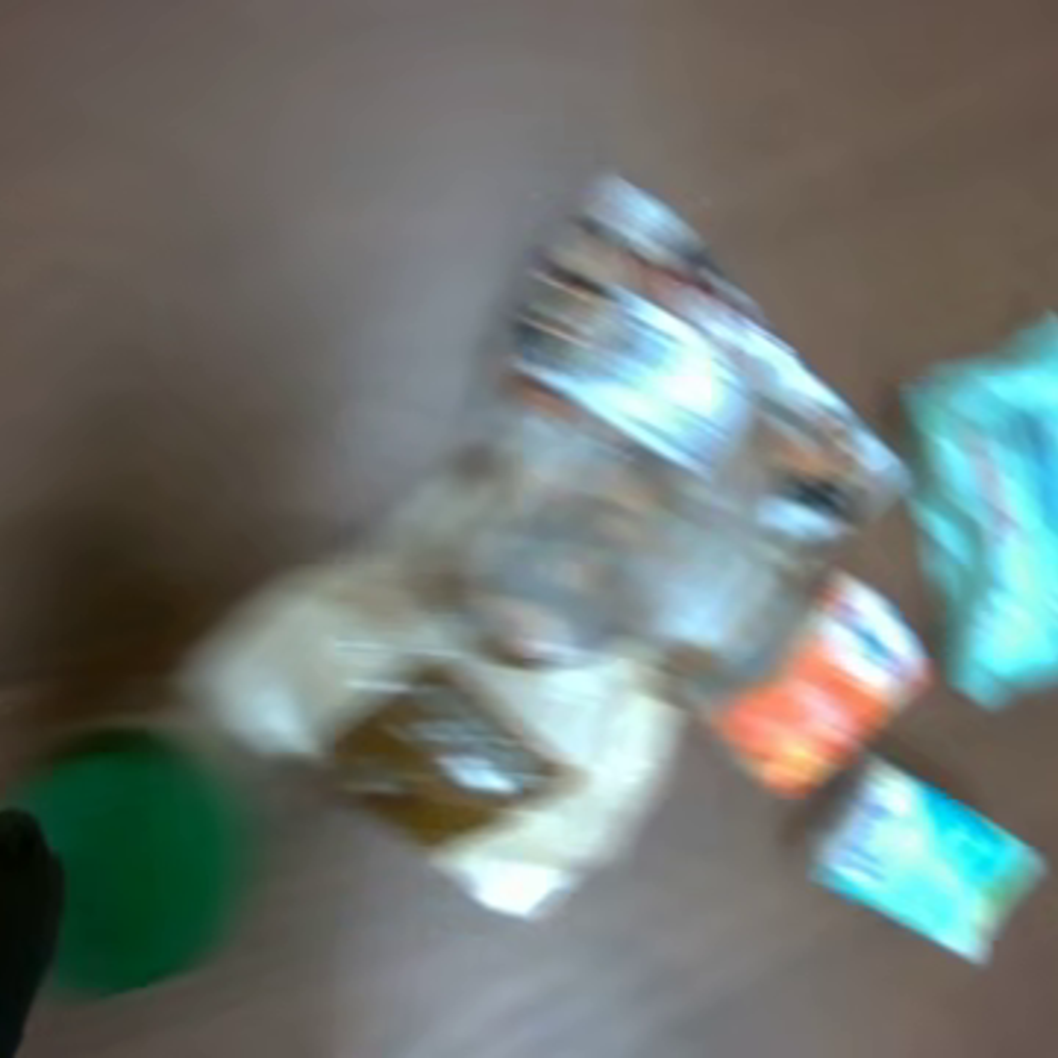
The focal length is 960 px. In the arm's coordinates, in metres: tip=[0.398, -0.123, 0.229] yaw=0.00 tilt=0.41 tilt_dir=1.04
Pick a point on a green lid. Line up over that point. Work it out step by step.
Green lid: pixel (142, 818)
Where the gripper would land: (374, 560)
Gap right in the image ≈ -0.063 m
Gap up in the image ≈ -0.055 m
Image right, in the arm's axes = (cos(yaw), sin(yaw)) = (cos(0.00), sin(0.00)) = (1.000, 0.000)
Image up, in the arm's axes = (-sin(yaw), cos(yaw)) = (0.000, 1.000)
Move = gap right × image right + gap up × image up = -0.063 × (1.000, 0.000) + (-0.055) × (0.000, 1.000) = (-0.063, -0.055) m
Goal = tip + move = (0.398, -0.123) + (-0.063, -0.055) = (0.335, -0.178) m
Distance to move = √((-0.063)² + (-0.055)²) = 0.084 m
Lined up before moving (within 0.02 m)? 0.084 ≥ 0.02, so no
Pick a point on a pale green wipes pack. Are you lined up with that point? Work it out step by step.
Pale green wipes pack: pixel (1015, 501)
Where the gripper would land: (374, 560)
Gap right in the image ≈ 0.227 m
Gap up in the image ≈ 0.020 m
Image right, in the arm's axes = (cos(yaw), sin(yaw)) = (cos(0.00), sin(0.00)) = (1.000, 0.000)
Image up, in the arm's axes = (-sin(yaw), cos(yaw)) = (0.000, 1.000)
Move = gap right × image right + gap up × image up = 0.227 × (1.000, 0.000) + 0.020 × (0.000, 1.000) = (0.227, 0.020) m
Goal = tip + move = (0.398, -0.123) + (0.227, 0.020) = (0.625, -0.103) m
Distance to move = √(0.227² + 0.020²) = 0.228 m
Lined up (within 0.02 m)? 0.228 ≥ 0.02, so no
